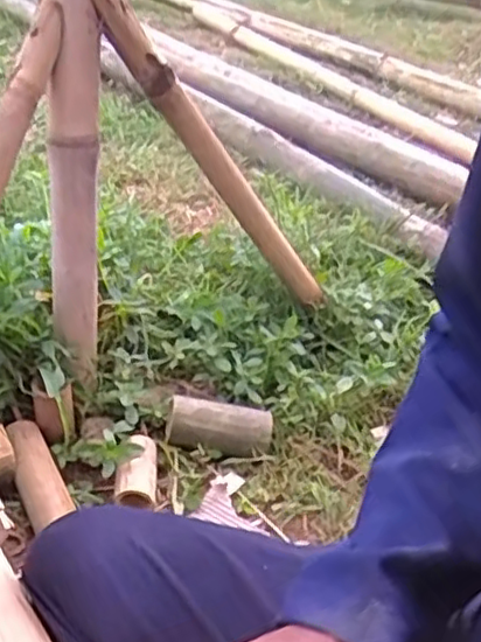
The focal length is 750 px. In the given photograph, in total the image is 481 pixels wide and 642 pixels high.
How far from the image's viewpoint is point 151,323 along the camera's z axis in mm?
1087

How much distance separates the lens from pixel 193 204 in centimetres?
143.7

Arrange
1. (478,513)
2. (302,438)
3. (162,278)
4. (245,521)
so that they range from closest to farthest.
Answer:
(478,513) → (245,521) → (302,438) → (162,278)

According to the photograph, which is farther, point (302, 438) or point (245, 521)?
point (302, 438)

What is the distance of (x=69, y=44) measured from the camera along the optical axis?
79.0 centimetres

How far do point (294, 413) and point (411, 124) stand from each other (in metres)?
1.296

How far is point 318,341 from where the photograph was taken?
46.16 inches

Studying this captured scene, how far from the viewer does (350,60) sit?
7.661ft

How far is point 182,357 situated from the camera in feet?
3.452

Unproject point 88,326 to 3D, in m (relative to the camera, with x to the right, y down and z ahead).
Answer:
(-0.196, 0.007, 0.961)

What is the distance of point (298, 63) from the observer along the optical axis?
218.0cm

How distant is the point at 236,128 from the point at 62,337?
2.869 ft

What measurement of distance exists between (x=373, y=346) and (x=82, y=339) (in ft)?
1.447

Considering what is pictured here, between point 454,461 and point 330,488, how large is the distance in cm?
60.6

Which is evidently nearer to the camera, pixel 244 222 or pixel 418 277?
pixel 244 222

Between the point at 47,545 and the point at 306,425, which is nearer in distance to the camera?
the point at 47,545

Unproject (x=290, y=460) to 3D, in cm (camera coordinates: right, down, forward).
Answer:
(6.6, 18.5, 99.0)

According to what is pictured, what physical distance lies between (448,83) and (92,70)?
168.6 centimetres

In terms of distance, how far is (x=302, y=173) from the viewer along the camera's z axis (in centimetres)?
152.8

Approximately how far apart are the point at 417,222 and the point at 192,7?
4.958ft

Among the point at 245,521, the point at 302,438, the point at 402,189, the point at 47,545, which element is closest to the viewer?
the point at 47,545

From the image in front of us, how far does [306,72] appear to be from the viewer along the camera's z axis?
2144 mm

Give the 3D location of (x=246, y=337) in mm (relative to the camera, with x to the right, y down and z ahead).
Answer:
(9, 25, 1070)
